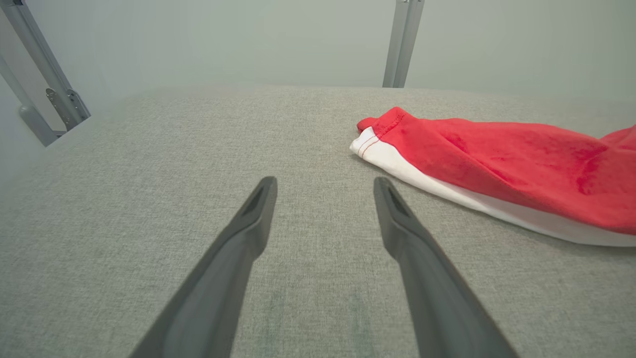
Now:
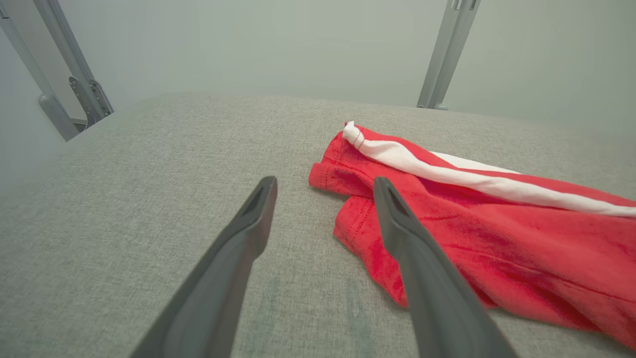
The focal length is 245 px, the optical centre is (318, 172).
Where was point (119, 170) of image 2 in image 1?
[119, 146]
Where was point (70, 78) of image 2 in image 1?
[47, 90]
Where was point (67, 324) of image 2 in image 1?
[94, 248]
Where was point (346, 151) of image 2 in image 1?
moved
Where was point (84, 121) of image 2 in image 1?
[64, 131]
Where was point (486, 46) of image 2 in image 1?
[436, 30]
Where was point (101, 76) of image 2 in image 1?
[78, 85]
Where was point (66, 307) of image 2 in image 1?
[91, 237]
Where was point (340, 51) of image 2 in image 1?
[306, 44]
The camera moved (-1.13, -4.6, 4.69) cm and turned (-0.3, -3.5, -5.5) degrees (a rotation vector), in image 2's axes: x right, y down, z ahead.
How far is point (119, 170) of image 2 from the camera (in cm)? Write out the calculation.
In image 1: (119, 146)
Lens distortion: too large to triangulate
Estimated depth ≈ 21.0 cm
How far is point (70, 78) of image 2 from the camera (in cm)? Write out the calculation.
In image 1: (47, 90)
Lens distortion: too large to triangulate
Estimated depth ≈ 61.4 cm
